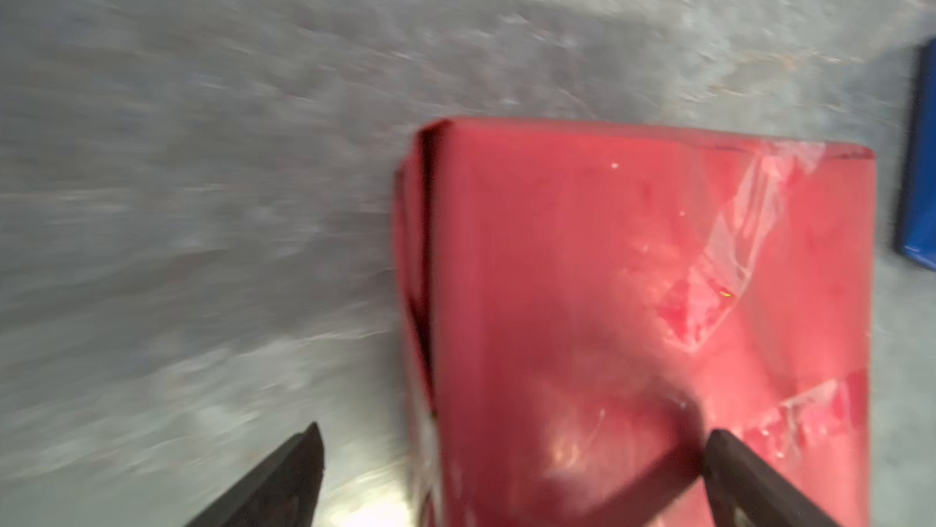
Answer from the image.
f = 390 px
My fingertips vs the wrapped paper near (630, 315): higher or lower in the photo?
lower

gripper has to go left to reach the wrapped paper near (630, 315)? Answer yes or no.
no

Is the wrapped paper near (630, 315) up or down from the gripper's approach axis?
up

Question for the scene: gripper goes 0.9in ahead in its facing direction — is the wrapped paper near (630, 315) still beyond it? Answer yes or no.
no

